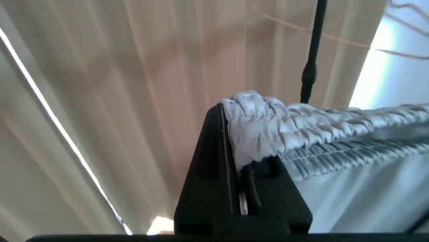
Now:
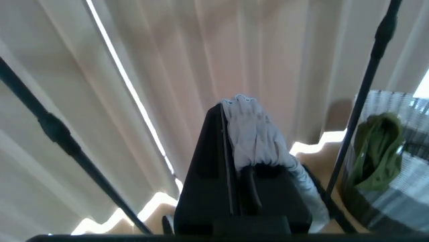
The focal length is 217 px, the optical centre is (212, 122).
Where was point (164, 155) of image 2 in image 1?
[108, 202]
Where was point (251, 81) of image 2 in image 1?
[198, 118]
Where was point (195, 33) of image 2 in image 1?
[136, 73]
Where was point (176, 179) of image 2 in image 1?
[124, 226]
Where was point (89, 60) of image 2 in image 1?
[8, 104]
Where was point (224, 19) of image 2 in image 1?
[166, 60]
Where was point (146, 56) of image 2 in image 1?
[81, 97]
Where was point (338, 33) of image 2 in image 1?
[276, 71]
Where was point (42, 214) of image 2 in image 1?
out of view
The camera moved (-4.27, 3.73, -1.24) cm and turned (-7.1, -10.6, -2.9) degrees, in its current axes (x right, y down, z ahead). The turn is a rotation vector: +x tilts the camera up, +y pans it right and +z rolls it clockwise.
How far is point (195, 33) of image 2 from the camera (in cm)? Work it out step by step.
In image 1: (136, 73)
Lens distortion: small
Corrected for the turn = (136, 73) rotated by (7.1, 10.6, 2.9) degrees = (180, 44)
Disparity in x = 180 - 195 = -15 px
Pixels from centre = 180 - 212 = -32 px
Depth = (focal length × move right - pixels from centre × move ahead) / disparity = (217 × (-4.27) - (-32) × (-1.24)) / (-15) = (-926.59 - 39.68) / (-15) = -966.27 / (-15) = 64.4 cm
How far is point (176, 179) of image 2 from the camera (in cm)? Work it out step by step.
In image 1: (124, 226)
Lens distortion: small
Corrected for the turn = (124, 226) rotated by (7.1, 10.6, 2.9) degrees = (167, 187)
Disparity in x = 167 - 176 = -9 px, too small to triangulate
Depth by eye ≈ 99.4 cm
